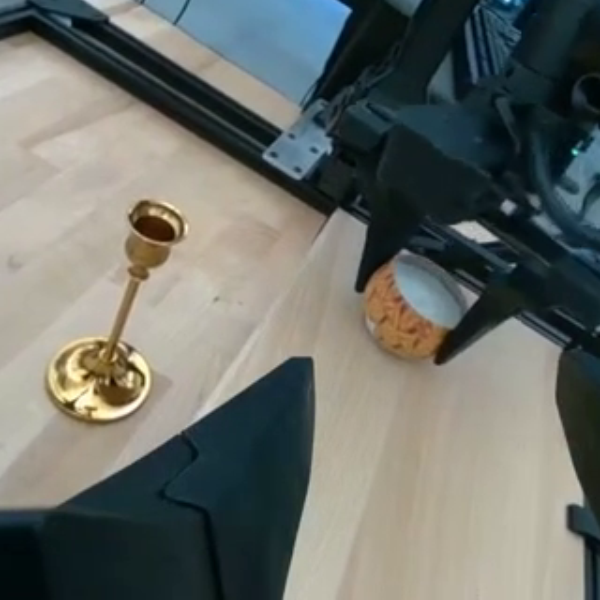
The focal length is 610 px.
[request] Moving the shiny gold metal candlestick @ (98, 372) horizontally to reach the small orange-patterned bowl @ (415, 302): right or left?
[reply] right
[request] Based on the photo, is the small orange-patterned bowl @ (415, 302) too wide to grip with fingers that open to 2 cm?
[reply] yes
